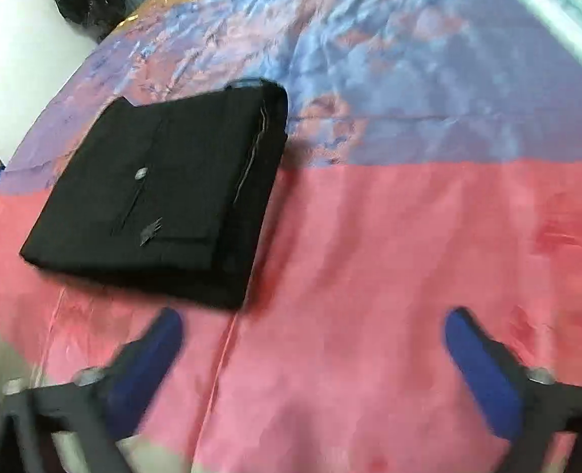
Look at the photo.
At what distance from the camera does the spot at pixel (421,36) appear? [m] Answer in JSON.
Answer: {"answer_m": 0.368}
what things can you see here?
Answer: a folded dark garment, a pink and blue patterned cloth, and two gripper fingers.
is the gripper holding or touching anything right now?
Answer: no, the gripper is open and doesn't seem to be holding anything.
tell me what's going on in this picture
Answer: a folded piece of dark clothing lies on a pink and blue patterned cloth, with an open gripper in the foreground.
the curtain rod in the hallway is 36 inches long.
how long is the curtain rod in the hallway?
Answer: 36 inches
